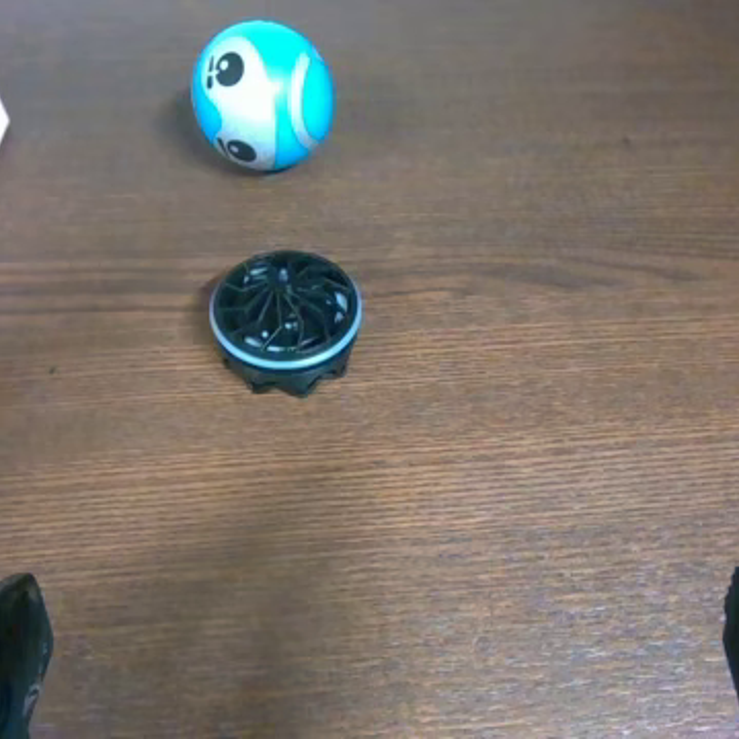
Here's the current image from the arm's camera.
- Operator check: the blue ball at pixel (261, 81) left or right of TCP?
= left
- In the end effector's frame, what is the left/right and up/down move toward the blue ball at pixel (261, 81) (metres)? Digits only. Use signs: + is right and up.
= [-0.043, 0.065]
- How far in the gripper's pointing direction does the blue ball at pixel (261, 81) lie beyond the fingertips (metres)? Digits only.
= 0.214
